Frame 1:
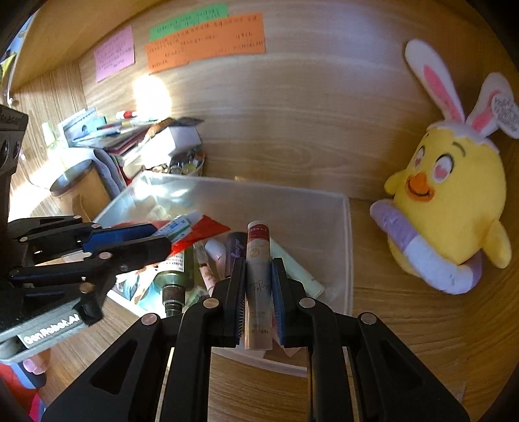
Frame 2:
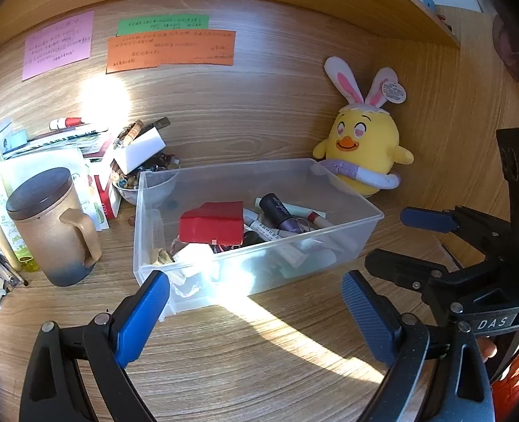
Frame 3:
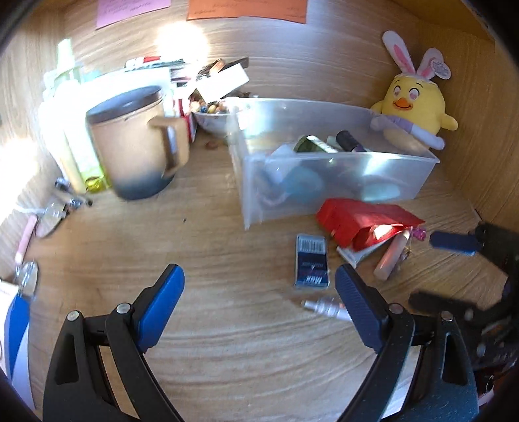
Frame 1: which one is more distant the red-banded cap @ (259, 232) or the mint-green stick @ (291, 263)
The mint-green stick
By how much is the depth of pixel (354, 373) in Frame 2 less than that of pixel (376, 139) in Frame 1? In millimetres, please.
78 mm
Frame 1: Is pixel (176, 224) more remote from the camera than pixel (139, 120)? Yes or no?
No
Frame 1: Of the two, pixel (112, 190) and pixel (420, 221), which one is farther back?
Pixel (112, 190)
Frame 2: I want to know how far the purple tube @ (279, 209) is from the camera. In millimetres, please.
~274 mm
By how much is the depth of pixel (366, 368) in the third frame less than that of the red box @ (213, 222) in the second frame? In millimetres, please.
83 mm
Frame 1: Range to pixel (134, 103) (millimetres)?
~295 mm
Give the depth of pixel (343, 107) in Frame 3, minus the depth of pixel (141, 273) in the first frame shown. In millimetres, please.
101 mm
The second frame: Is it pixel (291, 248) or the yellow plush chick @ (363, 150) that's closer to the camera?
Pixel (291, 248)
